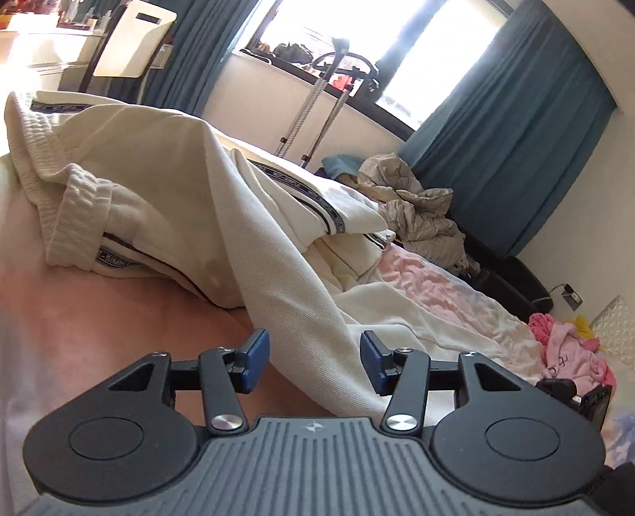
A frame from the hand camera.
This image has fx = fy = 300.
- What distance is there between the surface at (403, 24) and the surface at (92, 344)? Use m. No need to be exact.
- 2.06 m
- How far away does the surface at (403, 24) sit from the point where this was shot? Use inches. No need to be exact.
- 52 in
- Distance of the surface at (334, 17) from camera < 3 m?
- yep
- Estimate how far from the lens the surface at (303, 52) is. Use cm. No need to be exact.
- 155 cm
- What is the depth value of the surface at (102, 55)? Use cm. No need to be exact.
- 67 cm
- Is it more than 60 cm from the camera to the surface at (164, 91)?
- yep
